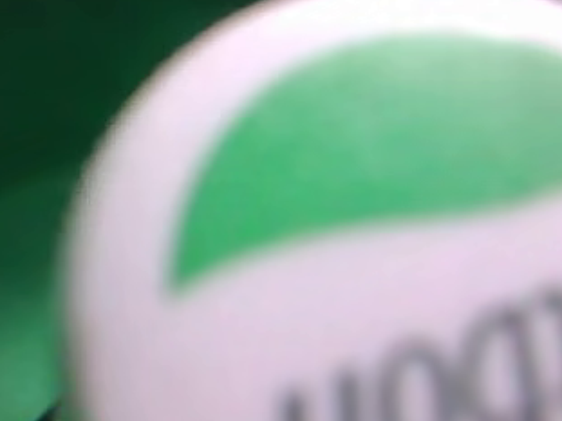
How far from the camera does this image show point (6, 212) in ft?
1.362

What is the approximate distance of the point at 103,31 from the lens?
0.465 meters

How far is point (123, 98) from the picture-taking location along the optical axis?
0.448 metres

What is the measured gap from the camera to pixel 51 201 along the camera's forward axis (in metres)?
0.419

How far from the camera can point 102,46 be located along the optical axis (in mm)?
461

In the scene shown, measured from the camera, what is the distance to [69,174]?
0.427m

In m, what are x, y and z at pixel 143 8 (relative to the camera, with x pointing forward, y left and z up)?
(0.474, 0.074, 0.109)

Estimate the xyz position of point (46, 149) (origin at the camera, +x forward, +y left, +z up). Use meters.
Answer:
(0.431, 0.114, 0.030)

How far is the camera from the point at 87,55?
45.8cm

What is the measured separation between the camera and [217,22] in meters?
0.474

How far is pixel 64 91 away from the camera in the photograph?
447mm

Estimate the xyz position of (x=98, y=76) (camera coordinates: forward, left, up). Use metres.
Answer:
(0.452, 0.093, 0.068)
